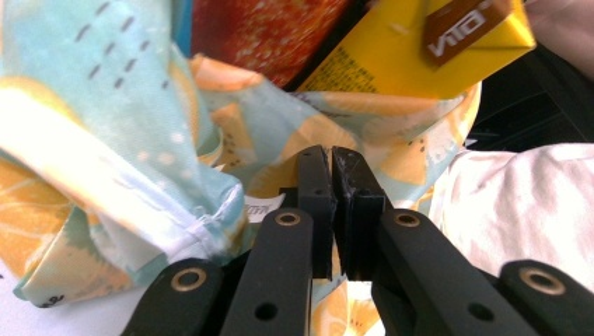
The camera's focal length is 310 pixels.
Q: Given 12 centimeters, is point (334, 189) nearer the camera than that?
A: yes
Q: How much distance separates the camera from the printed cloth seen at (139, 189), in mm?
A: Depth: 60 millimeters.
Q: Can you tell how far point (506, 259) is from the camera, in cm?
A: I'd estimate 19.4 centimeters.
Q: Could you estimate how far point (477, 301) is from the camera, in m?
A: It's 0.050 meters away.
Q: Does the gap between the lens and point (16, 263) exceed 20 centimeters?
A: no
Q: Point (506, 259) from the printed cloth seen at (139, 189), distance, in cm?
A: About 22.1 centimeters apart.
